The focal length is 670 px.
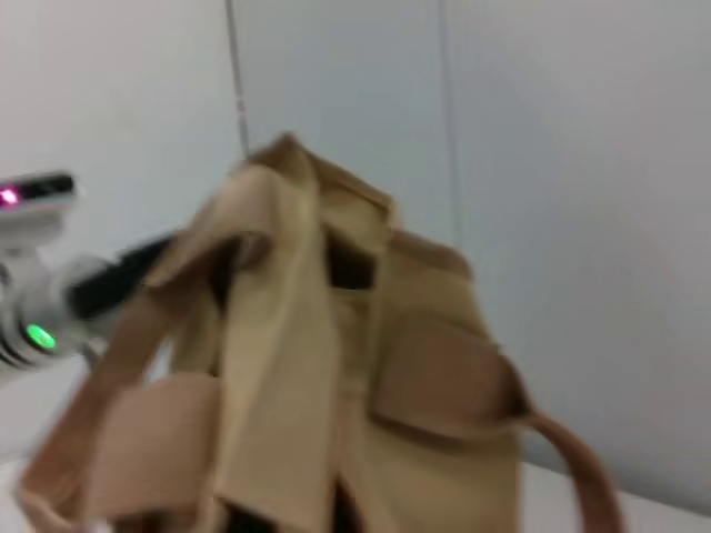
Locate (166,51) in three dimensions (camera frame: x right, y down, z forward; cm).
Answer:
(-27.6, -30.4, 95.2)

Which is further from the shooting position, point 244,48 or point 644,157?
point 244,48

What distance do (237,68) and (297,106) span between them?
15.3 centimetres

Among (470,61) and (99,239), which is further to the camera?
(99,239)

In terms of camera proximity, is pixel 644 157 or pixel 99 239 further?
pixel 99 239

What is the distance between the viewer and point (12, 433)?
844 millimetres

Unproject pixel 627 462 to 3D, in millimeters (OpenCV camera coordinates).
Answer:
(241, 178, 621)

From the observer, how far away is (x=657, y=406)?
1.922ft

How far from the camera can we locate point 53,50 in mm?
869

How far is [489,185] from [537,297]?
122 mm

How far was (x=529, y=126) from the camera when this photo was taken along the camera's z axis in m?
0.64

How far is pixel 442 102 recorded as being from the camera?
0.72m

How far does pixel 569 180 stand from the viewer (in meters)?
0.61

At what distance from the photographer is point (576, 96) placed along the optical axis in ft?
1.94

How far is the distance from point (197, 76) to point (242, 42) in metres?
0.08

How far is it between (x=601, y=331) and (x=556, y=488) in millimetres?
149

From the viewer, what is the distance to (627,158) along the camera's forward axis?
0.56 m
